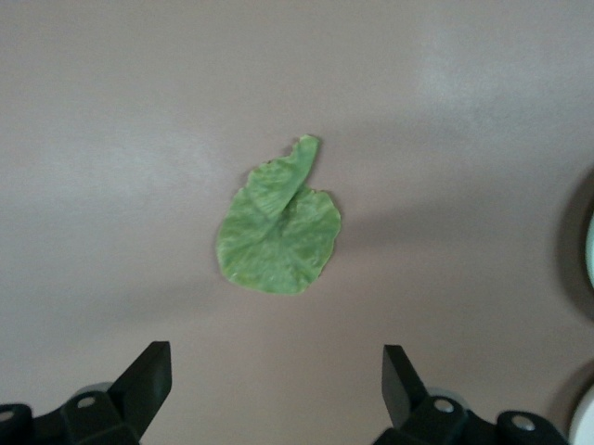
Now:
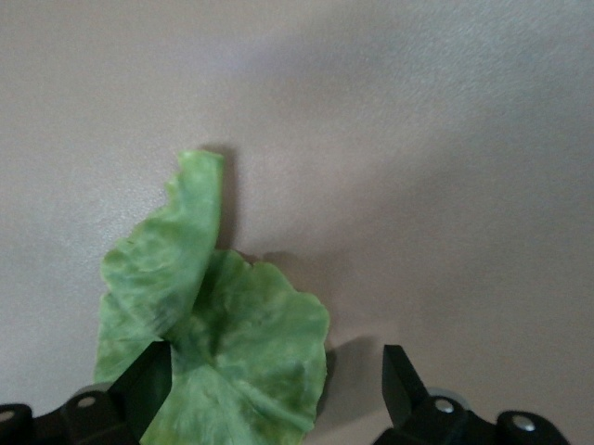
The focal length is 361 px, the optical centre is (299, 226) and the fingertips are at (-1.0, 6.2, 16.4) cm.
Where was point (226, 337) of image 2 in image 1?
[291, 223]
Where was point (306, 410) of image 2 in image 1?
[316, 269]
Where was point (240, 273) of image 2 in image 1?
[308, 195]
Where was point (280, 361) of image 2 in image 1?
[312, 242]
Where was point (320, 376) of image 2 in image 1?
[328, 254]
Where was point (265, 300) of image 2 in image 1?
[317, 209]
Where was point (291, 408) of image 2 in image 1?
[309, 266]
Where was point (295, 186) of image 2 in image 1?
[343, 165]
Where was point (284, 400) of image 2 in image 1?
[307, 261]
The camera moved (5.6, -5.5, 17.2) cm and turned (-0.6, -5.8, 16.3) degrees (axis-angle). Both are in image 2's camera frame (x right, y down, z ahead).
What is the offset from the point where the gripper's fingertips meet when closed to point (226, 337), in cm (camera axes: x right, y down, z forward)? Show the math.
Match in image 1: (291, 223)
Lens distortion: small
Corrected for the turn = (291, 223) rotated by (0.6, 5.8, -16.3) degrees = (326, 216)
Disparity in y = 216 - 337 = -121 px
Pixels from centre = 216 - 226 = -10 px
Depth = (focal length · move down - pixels from centre · move ahead) / disparity = (361 · (-5.5) - (-10) · 17.2) / (-121) = (-1985.5 - (-172)) / (-121) = -1813.5 / (-121) = 15.0 cm
Right of the camera = (x - centre x) · depth / focal length = (226 - 299) · 15.0 / 361 = -3.0 cm
Down from the camera = (y - centre y) · depth / focal length = (337 - 226) · 15.0 / 361 = 4.6 cm
Offset = (right, down, depth) - fingertips = (-3.0, 4.6, 15.0) - (-1.0, 6.2, 16.4) = (-2.0, -1.6, -1.4) cm
Would closing now pinch that exact spot? maybe
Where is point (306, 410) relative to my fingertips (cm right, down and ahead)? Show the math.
Match in image 1: (316, 269)
Lens distortion: small
Corrected for the turn = (316, 269) rotated by (0.6, 5.8, -16.3) degrees = (363, 254)
Disparity in y = 254 - 410 = -156 px
Pixels from centre = 254 - 226 = 28 px
Depth = (focal length · move down - pixels from centre · move ahead) / disparity = (361 · (-5.5) - 28 · 17.2) / (-156) = (-1985.5 - 481.6) / (-156) = -2467.1 / (-156) = 15.8 cm
Right of the camera = (x - centre x) · depth / focal length = (306 - 299) · 15.8 / 361 = 0.3 cm
Down from the camera = (y - centre y) · depth / focal length = (410 - 226) · 15.8 / 361 = 8.1 cm
Offset = (right, down, depth) - fingertips = (0.3, 8.1, 15.8) - (-1.0, 6.2, 16.4) = (1.3, 1.9, -0.6) cm
Would closing now pinch that exact spot? no
